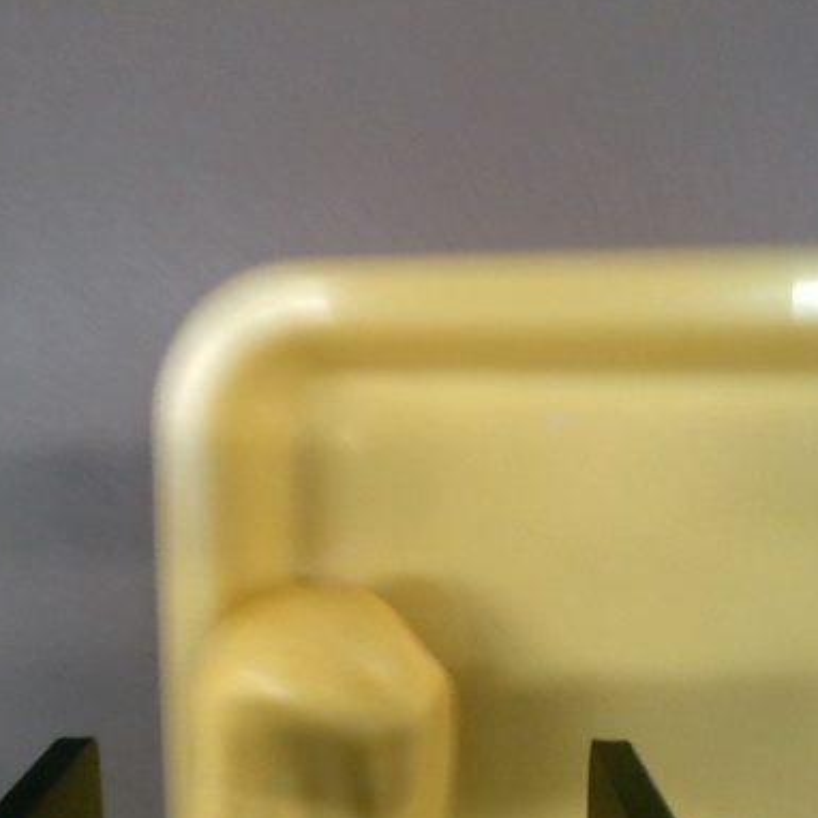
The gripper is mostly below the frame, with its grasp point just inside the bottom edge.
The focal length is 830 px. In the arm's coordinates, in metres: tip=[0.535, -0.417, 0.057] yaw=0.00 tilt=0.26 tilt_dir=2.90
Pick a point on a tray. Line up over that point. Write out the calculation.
Tray: pixel (671, 536)
Spot straight below the gripper: (383, 747)
Gap right in the image ~ 0.065 m
Gap up in the image ~ 0.046 m
Image right, in the arm's axes = (cos(yaw), sin(yaw)) = (cos(0.00), sin(0.00)) = (1.000, 0.000)
Image up, in the arm's axes = (-sin(yaw), cos(yaw)) = (0.000, 1.000)
Move = gap right * image right + gap up * image up = 0.065 * (1.000, 0.000) + 0.046 * (0.000, 1.000) = (0.065, 0.046) m
Target = tip + move = (0.535, -0.417) + (0.065, 0.046) = (0.600, -0.371) m
Distance to move = sqrt(0.065**2 + 0.046**2) = 0.080 m
Lined up before the move (within 0.02 m)? 0.080 >= 0.02, so no
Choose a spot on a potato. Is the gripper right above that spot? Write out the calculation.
Potato: pixel (322, 780)
Spot straight below the gripper: (383, 747)
Gap right in the image ~ -0.014 m
Gap up in the image ~ -0.007 m
Image right, in the arm's axes = (cos(yaw), sin(yaw)) = (cos(0.00), sin(0.00)) = (1.000, 0.000)
Image up, in the arm's axes = (-sin(yaw), cos(yaw)) = (0.000, 1.000)
Move = gap right * image right + gap up * image up = -0.014 * (1.000, 0.000) + (-0.007) * (0.000, 1.000) = (-0.014, -0.007) m
Target = tip + move = (0.535, -0.417) + (-0.014, -0.007) = (0.521, -0.424) m
Distance to move = sqrt((-0.014)**2 + (-0.007)**2) = 0.016 m
Lined up (within 0.02 m)? 0.016 < 0.02, so yes
